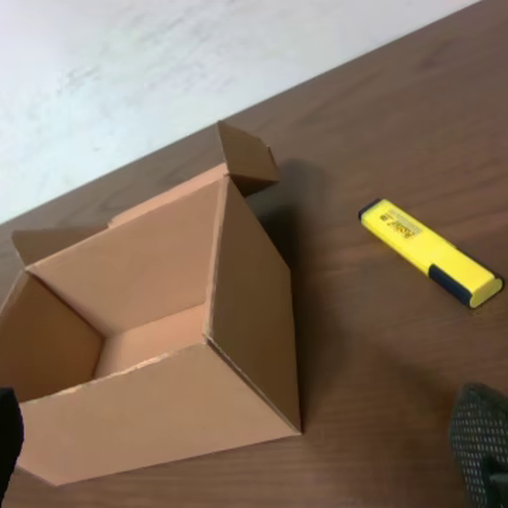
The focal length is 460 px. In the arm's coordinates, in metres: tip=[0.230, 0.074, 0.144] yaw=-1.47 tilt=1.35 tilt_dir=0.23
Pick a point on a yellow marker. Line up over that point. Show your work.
Yellow marker: at (464, 277)
Where the gripper would land: below the image
Gap right in the image: about 0.068 m
Gap up in the image: about 0.137 m
Image right, in the arm's axes = (cos(yaw), sin(yaw)) = (cos(-1.47), sin(-1.47)) = (0.101, -0.995)
Image up, in the arm's axes = (-sin(yaw), cos(yaw)) = (0.995, 0.101)
Move = gap right * image right + gap up * image up = 0.068 * (0.101, -0.995) + 0.137 * (0.995, 0.101) = (0.143, -0.054) m
Target = tip + move = (0.230, 0.074) + (0.143, -0.054) = (0.373, 0.020) m
Distance to move = sqrt(0.143^2 + (-0.054)^2) = 0.153 m
Already lined up (within 0.02 m)? 0.153 >= 0.02, so no
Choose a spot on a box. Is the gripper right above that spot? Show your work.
Box: at (138, 345)
Where the gripper would land: below the image
Gap right in the image: about -0.182 m
Gap up in the image: about 0.201 m
Image right, in the arm's axes = (cos(yaw), sin(yaw)) = (cos(-1.47), sin(-1.47)) = (0.101, -0.995)
Image up, in the arm's axes = (-sin(yaw), cos(yaw)) = (0.995, 0.101)
Move = gap right * image right + gap up * image up = -0.182 * (0.101, -0.995) + 0.201 * (0.995, 0.101) = (0.182, 0.201) m
Target = tip + move = (0.230, 0.074) + (0.182, 0.201) = (0.412, 0.275) m
Distance to move = sqrt(0.182^2 + 0.201^2) = 0.271 m
Lined up (within 0.02 m)? 0.271 >= 0.02, so no
